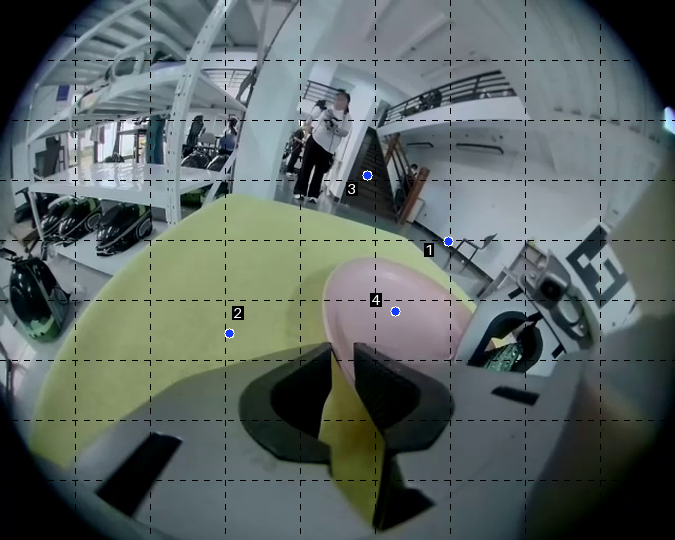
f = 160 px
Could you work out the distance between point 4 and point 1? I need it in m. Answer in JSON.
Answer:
{"answer_m": 3.97}
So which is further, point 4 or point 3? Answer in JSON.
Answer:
{"answer": "point 3"}
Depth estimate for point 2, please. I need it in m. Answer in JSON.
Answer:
{"answer_m": 0.12}
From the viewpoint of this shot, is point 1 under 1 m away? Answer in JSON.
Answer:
{"answer": false}
